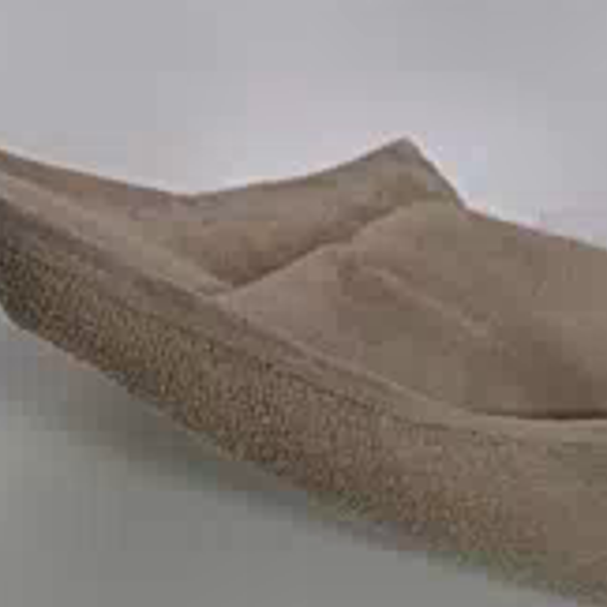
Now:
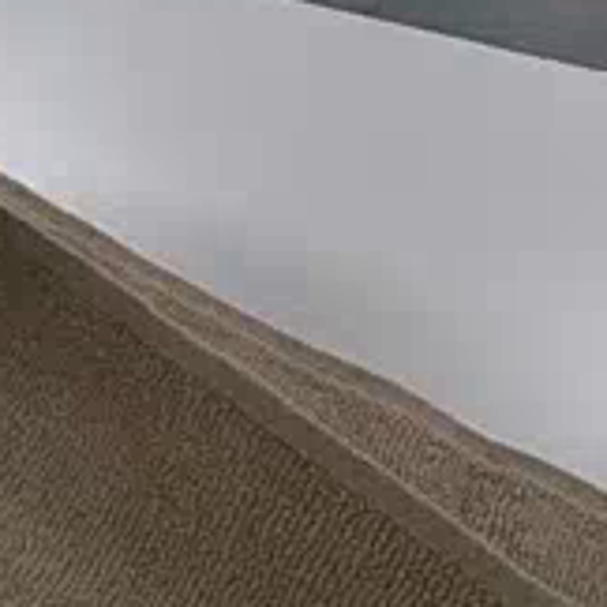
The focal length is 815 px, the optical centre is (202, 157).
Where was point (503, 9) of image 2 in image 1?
out of view
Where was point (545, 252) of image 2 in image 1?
out of view
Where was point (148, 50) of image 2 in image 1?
out of view
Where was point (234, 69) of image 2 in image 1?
out of view
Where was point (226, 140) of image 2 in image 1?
out of view
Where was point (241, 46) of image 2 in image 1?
out of view
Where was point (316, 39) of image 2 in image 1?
out of view
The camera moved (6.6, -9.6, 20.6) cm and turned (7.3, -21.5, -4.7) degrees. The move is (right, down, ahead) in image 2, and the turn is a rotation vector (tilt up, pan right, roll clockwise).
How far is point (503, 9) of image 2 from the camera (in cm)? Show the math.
In image 1: out of view, so can't triangulate
Estimated depth ≈ 177.7 cm
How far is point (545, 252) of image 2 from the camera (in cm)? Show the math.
In image 1: out of view, so can't triangulate
Estimated depth ≈ 27.3 cm
